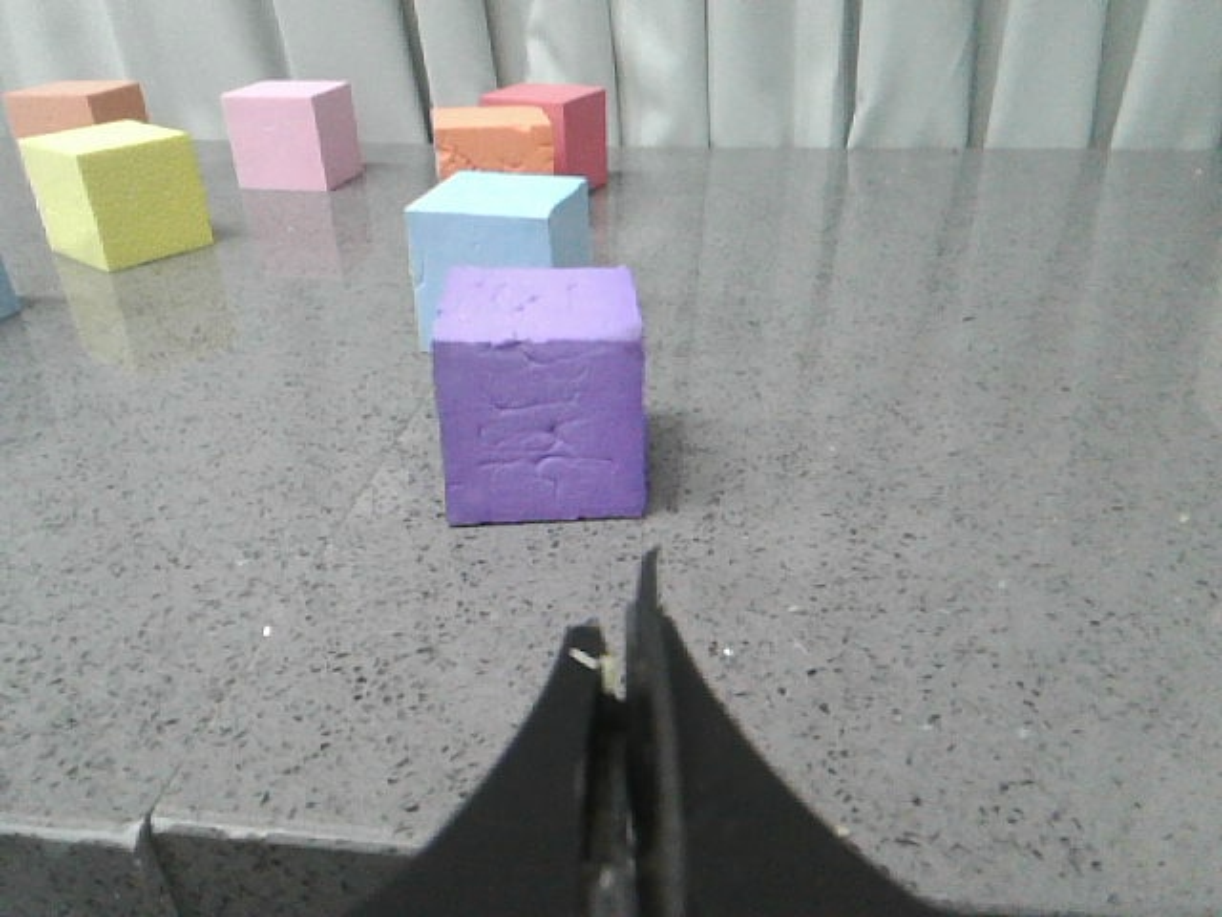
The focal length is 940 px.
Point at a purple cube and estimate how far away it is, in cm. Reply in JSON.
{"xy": [537, 344], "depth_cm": 25.4}
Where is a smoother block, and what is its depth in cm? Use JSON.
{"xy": [482, 218], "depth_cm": 36.1}
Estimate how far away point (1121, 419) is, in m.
0.330
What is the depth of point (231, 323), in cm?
42.4
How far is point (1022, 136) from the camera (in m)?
0.703
